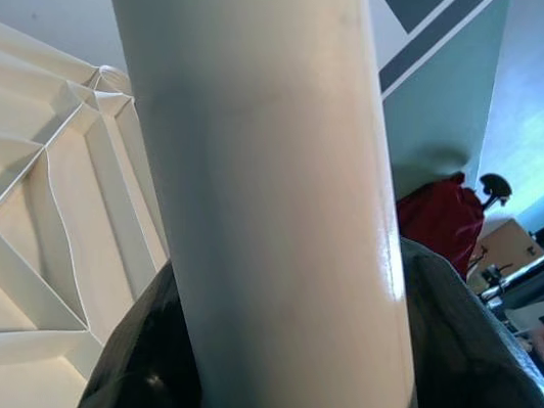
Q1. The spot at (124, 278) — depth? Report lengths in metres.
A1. 0.31m.

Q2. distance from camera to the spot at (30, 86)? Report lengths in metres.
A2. 0.37m.

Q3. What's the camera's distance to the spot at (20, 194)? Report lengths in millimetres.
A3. 284mm.

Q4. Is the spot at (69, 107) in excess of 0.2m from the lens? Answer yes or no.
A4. Yes.

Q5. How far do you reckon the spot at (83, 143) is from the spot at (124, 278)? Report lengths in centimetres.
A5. 15cm.

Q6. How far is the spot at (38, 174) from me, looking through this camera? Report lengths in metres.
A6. 0.31m.

